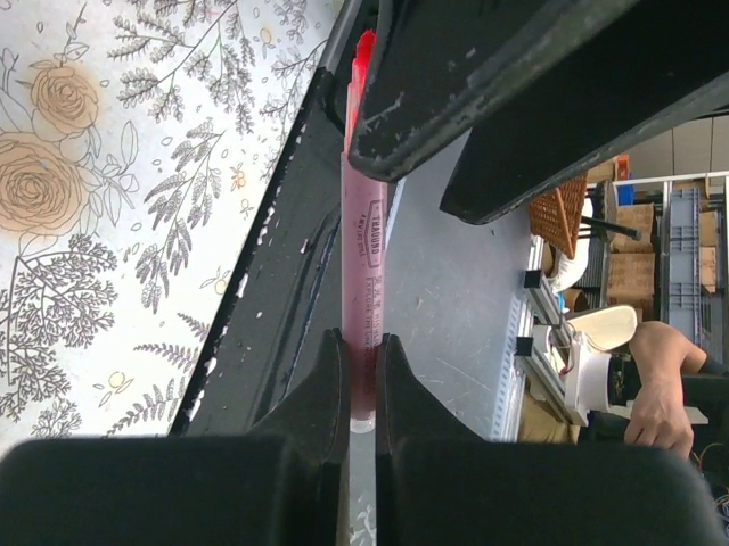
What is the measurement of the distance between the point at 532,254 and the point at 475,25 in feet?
2.501

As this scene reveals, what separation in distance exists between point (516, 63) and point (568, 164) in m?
0.042

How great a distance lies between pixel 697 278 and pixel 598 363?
2830mm

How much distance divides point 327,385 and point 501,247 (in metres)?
0.602

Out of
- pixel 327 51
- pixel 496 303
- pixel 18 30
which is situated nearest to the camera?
pixel 18 30

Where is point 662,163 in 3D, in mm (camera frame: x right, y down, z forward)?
(2464, -909, 3973)

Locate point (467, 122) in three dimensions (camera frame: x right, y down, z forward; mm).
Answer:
(19, -27, 88)

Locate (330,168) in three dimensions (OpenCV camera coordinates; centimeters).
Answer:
(-2.4, -7.5, 35.6)

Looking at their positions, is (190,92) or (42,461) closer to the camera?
(42,461)

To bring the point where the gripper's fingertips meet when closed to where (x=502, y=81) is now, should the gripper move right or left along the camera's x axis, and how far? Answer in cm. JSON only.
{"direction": "right", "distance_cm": 2.2}

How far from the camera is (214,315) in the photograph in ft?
0.893

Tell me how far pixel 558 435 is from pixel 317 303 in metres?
0.848

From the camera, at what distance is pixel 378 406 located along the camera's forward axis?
88mm

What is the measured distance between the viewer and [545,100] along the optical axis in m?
0.120

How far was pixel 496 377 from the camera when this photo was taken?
642mm

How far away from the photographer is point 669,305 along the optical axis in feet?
10.541

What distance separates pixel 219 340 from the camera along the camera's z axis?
0.274 metres

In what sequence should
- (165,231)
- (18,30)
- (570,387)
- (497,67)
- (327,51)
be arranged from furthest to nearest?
(570,387), (327,51), (165,231), (18,30), (497,67)

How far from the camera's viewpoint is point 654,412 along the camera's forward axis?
76.5 cm

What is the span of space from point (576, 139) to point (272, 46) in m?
0.253

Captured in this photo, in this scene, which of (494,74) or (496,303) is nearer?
(494,74)

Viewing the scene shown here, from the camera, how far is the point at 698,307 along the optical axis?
315.2 cm

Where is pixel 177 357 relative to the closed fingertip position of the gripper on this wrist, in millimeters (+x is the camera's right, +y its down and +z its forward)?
(-97, 23, 103)

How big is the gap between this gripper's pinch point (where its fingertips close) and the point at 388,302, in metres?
0.270

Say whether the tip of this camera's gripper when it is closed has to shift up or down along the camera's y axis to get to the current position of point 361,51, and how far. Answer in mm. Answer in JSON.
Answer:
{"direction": "up", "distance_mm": 69}

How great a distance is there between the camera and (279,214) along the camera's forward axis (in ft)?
1.028

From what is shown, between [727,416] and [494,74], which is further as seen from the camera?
[727,416]
